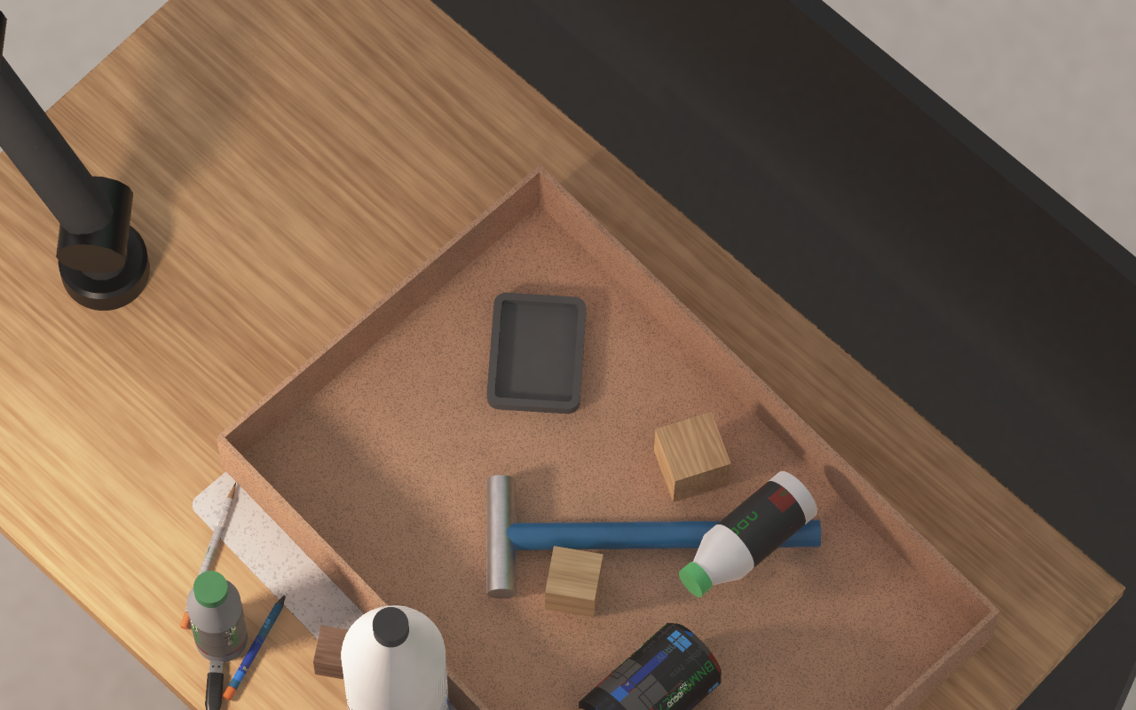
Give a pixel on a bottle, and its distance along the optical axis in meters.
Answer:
[395, 662], 3.415 meters

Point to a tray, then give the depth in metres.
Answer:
(536, 353), 3.816 metres

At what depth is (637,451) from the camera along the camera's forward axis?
12.409 ft

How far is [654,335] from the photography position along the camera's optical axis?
3827 millimetres

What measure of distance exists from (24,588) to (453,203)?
41.85 inches

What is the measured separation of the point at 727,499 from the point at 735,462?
0.037 meters

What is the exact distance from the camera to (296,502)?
3.760 m

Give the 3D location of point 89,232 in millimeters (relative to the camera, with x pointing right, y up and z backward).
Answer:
(-434, 111, -3717)

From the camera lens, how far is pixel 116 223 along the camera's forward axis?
12.248 feet

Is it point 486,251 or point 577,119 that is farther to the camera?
point 577,119

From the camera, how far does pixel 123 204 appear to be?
374.6 cm

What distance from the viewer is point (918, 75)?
16.347 feet

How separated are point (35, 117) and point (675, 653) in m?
0.732

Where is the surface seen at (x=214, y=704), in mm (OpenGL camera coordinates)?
(-317, -313, -3679)

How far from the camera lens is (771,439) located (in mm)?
3788

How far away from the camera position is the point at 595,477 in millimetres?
3772

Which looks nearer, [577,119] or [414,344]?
[414,344]

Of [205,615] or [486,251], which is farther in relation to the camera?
[486,251]

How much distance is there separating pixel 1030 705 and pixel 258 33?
1150mm
